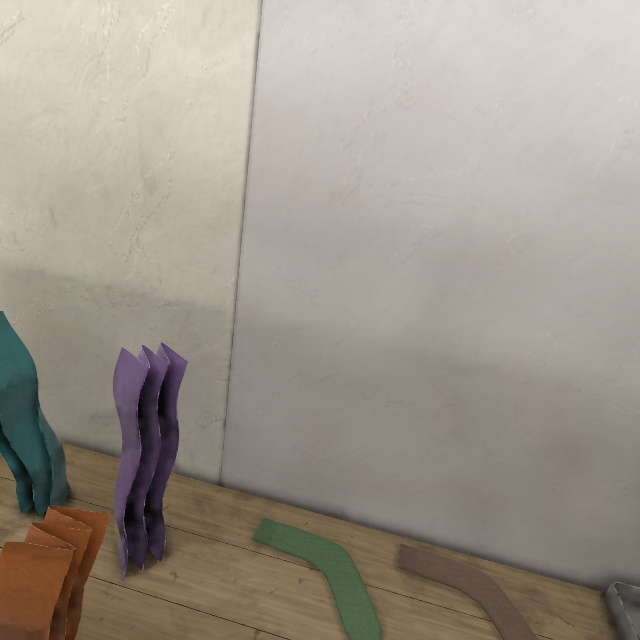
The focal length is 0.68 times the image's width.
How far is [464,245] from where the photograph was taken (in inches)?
35.45

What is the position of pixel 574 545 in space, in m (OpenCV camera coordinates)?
(0.627, 0.556, 1.085)

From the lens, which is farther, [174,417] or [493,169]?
[174,417]

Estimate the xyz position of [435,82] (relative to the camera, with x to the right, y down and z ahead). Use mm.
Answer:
(214, -439, 815)

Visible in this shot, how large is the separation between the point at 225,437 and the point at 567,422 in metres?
0.838

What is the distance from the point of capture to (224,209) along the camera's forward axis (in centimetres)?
97.5

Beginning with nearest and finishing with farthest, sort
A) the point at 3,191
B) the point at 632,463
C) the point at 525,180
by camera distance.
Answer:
the point at 525,180 → the point at 632,463 → the point at 3,191

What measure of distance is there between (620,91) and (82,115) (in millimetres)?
1065

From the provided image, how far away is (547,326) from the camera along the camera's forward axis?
922 mm

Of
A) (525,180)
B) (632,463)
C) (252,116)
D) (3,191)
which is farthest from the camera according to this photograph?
(3,191)

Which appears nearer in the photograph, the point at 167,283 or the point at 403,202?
the point at 403,202

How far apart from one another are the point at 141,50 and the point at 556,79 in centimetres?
80.1

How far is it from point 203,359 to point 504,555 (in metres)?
0.924

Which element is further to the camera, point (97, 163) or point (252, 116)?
point (97, 163)

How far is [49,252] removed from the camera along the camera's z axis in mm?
1102

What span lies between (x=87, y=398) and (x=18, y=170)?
24.01 inches

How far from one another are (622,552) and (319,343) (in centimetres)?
89.2

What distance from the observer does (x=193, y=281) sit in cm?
105.0

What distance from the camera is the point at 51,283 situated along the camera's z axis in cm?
113.2

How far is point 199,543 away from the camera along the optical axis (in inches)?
41.54

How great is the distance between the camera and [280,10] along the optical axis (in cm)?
82.5

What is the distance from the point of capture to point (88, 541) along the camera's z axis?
2.437ft

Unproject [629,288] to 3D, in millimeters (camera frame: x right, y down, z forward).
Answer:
(609, -62, 866)
